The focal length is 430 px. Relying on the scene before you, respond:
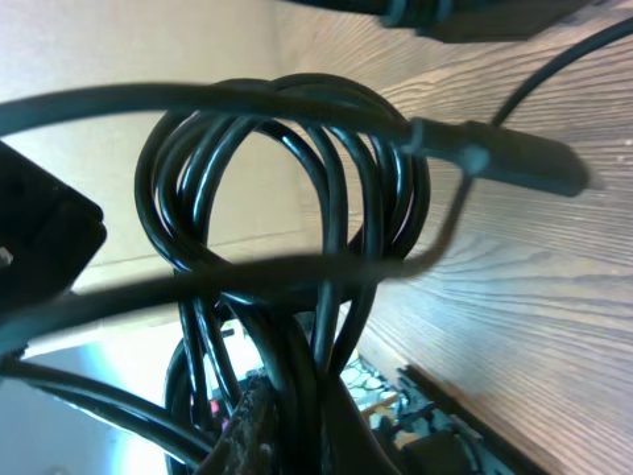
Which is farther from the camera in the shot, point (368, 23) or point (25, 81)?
point (25, 81)

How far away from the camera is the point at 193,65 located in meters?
0.827

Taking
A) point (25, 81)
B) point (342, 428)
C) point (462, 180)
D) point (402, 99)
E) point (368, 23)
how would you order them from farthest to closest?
point (25, 81)
point (368, 23)
point (402, 99)
point (462, 180)
point (342, 428)

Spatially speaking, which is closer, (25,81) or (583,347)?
(583,347)

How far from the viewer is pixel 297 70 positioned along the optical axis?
0.793 m

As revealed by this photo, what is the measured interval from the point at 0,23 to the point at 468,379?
0.912 m

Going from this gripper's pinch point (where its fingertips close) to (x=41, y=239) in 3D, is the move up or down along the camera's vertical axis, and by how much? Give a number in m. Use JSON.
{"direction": "up", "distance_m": 0.034}

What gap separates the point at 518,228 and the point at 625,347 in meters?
0.114

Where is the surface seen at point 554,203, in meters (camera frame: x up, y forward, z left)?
(0.025, 0.317, -0.176)

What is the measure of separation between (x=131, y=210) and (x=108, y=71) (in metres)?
0.258

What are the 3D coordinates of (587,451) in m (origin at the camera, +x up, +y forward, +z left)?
(-0.166, 0.331, -0.210)

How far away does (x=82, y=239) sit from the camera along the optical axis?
0.511ft

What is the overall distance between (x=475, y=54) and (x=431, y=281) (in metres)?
0.245

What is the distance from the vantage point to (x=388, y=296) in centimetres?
60.6

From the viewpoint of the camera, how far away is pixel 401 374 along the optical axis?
57.7cm

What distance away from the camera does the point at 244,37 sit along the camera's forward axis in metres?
0.851

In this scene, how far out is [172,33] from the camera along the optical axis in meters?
0.807

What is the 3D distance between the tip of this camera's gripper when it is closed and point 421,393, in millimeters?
474

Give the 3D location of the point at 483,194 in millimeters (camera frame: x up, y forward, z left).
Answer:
(39, 387, -151)

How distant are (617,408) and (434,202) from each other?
0.240 metres

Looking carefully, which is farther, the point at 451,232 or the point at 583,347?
the point at 451,232

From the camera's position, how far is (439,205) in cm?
45.3

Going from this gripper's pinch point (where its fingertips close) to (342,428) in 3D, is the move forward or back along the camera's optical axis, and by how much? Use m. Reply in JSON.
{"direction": "back", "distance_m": 0.027}

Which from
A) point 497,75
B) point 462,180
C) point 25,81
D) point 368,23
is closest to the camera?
point 497,75

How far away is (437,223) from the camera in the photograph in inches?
18.30

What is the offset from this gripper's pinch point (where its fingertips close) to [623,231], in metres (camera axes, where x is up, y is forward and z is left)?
(0.038, 0.177, -0.196)

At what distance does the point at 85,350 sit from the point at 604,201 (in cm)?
88.8
